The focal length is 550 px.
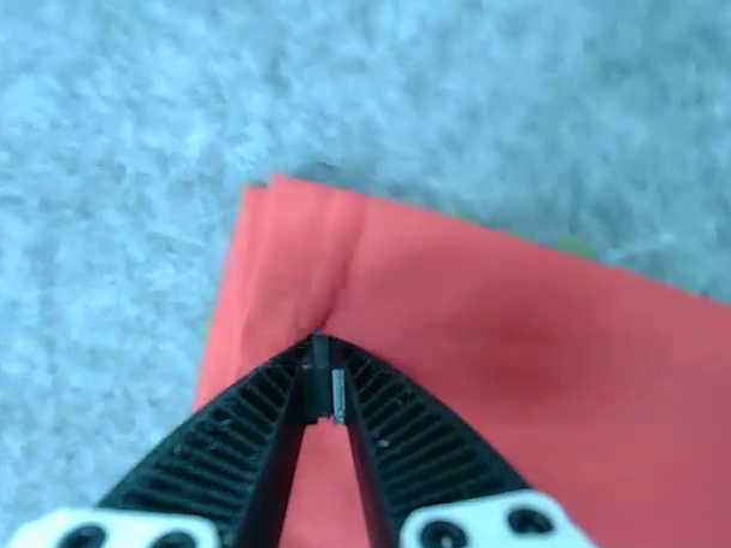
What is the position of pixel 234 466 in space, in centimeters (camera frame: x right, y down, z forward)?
(-2.1, 3.1, 8.9)

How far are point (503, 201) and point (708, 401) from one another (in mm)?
69

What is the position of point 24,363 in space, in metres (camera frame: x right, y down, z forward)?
(-0.077, 0.020, 0.122)

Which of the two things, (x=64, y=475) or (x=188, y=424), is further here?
(x=64, y=475)

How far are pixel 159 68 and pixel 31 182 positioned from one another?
0.117ft

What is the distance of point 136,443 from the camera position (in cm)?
13.1

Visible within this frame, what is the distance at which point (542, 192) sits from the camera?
0.114 metres

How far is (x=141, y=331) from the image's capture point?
0.396 ft

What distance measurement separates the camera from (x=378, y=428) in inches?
3.84

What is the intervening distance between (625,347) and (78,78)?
0.127 metres

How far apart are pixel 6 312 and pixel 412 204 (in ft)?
0.299

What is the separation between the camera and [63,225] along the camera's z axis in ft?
0.368

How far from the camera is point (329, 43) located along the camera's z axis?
0.102 metres

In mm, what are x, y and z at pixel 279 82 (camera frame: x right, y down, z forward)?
(-16, -37, 104)

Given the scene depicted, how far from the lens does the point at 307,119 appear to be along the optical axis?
0.350 ft

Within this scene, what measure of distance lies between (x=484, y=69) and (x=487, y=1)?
1.2 cm

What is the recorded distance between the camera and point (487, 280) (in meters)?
0.119

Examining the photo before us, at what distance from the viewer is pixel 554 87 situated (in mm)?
107
